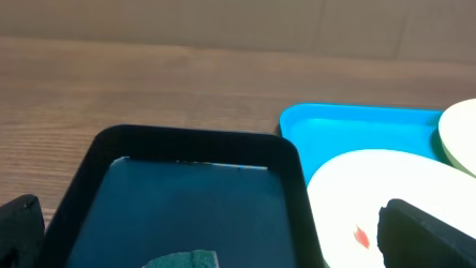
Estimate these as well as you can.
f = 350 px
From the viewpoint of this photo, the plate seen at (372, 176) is 32.8cm away.
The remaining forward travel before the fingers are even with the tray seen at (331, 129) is 28.2cm.
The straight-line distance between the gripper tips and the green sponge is 15.2cm.
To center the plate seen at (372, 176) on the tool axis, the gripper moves 15.2cm to the right and 14.4cm down.
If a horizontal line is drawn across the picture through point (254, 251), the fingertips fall above it.
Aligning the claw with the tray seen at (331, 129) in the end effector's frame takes 14.2cm to the right and 15.1cm down.
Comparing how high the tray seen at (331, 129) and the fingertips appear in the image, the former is higher.
